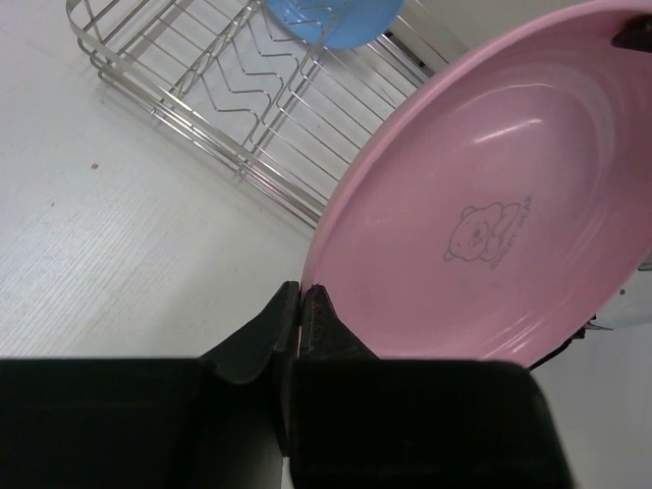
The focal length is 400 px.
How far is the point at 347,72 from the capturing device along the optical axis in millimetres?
560

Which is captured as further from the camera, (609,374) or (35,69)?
(609,374)

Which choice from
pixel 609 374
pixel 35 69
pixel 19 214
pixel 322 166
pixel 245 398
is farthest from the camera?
pixel 609 374

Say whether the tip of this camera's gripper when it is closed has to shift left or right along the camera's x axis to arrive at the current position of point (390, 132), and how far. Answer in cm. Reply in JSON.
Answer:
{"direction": "right", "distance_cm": 2.7}

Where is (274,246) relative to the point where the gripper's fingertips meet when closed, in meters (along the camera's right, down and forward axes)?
(-0.046, -0.020, 0.323)

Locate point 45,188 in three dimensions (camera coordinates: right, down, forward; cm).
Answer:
(-26.6, -5.8, 38.6)

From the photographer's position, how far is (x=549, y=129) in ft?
0.585

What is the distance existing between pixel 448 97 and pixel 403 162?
0.029 meters

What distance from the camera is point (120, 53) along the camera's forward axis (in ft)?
1.409

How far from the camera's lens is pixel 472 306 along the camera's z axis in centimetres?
21.9

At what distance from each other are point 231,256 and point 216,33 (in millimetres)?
275

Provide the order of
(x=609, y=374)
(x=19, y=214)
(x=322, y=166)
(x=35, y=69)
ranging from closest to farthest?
1. (x=19, y=214)
2. (x=35, y=69)
3. (x=322, y=166)
4. (x=609, y=374)

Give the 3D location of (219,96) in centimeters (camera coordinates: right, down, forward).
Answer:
(-11.7, -18.1, 47.3)

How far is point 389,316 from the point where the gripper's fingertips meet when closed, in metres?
0.065

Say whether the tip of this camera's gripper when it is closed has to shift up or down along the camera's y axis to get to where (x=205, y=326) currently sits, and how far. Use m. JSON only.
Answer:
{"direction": "down", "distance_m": 0.066}

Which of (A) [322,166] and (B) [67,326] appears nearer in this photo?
(B) [67,326]

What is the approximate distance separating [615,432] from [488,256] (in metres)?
0.681

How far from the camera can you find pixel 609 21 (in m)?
0.130

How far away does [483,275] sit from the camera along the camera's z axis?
21.0 cm

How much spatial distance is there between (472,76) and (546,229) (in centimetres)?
10.7

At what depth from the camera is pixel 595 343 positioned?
2.212 ft

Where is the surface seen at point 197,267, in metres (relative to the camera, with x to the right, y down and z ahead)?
(-0.131, 0.021, 0.432)

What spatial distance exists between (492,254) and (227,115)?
1.213 ft

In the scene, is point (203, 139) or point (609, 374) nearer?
point (203, 139)

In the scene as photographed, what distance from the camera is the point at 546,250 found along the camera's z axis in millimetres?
218

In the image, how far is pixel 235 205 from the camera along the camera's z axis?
462mm

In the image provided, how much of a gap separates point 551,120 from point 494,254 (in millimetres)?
68
